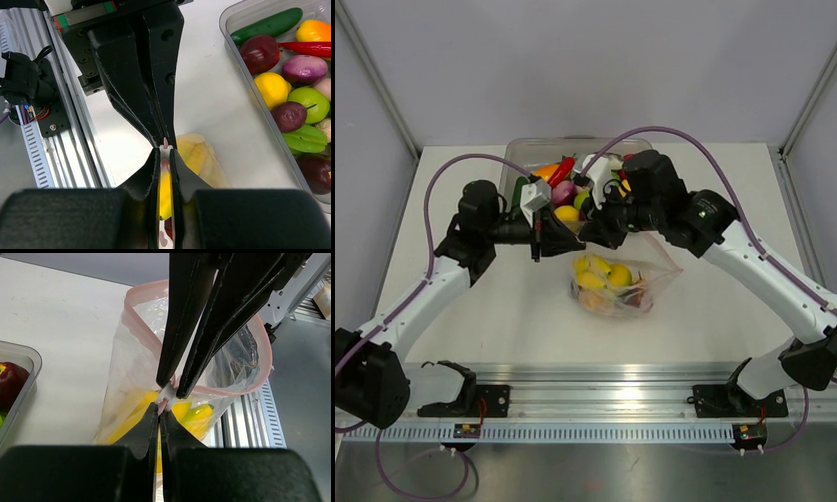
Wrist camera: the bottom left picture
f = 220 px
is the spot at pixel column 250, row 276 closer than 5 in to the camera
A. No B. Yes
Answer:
B
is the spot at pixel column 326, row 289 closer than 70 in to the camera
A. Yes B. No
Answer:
A
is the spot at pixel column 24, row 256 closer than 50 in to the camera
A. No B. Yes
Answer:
B
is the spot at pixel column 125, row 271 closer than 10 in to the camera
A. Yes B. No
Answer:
B
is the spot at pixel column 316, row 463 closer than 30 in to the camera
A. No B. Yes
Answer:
B
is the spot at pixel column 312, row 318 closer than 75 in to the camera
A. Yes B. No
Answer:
A
